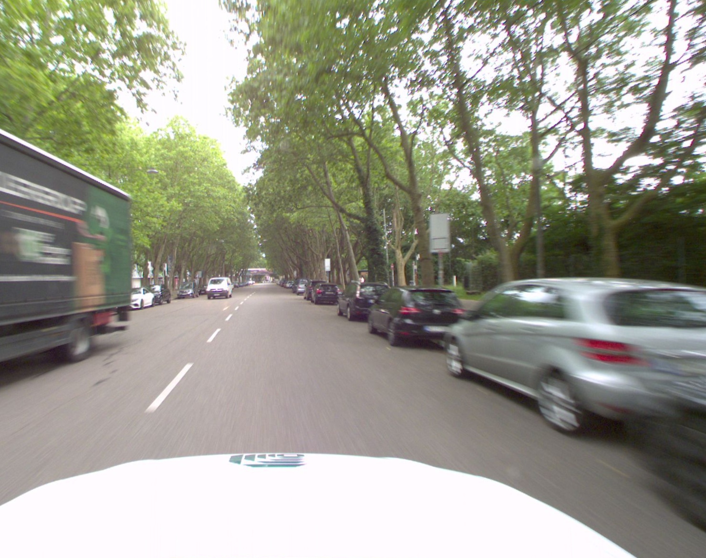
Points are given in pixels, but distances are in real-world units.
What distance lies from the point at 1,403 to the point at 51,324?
8.74 ft

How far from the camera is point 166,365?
25.7 feet

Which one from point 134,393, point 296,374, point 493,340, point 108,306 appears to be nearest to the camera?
point 134,393

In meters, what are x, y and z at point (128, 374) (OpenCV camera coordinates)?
(-3.70, 1.57, 7.06)

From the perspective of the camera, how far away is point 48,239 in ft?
23.4

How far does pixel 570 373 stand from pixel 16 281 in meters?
7.32

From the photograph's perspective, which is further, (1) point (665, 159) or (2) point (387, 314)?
(1) point (665, 159)

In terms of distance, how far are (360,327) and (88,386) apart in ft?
33.6

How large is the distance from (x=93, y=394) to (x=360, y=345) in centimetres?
633

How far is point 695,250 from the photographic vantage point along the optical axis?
2117 centimetres

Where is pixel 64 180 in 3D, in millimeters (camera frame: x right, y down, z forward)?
(-5403, -1832, 7817)

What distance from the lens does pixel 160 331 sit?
523 inches

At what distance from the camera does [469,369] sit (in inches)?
299

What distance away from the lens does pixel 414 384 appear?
23.3 ft

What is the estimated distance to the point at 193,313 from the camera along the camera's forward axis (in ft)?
68.4

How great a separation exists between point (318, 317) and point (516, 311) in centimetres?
1270

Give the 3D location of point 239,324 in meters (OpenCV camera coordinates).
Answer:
(-3.93, 1.55, 15.46)

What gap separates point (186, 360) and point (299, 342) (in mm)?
3162

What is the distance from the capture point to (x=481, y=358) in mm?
7120

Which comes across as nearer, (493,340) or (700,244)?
(493,340)

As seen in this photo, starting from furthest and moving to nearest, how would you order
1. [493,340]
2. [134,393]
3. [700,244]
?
[700,244] → [493,340] → [134,393]

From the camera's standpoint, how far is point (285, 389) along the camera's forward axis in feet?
21.2
